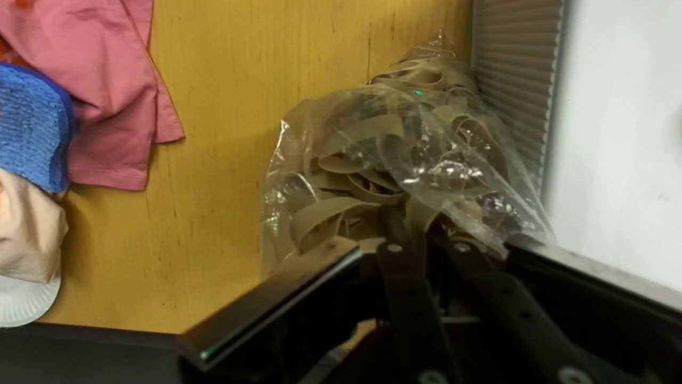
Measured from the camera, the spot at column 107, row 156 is 38.8 centimeters away.
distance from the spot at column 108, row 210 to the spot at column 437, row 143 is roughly 39.9 centimeters
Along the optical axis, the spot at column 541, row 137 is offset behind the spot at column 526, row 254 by 8.8 centimeters.
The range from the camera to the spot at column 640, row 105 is 19.5 centimeters.
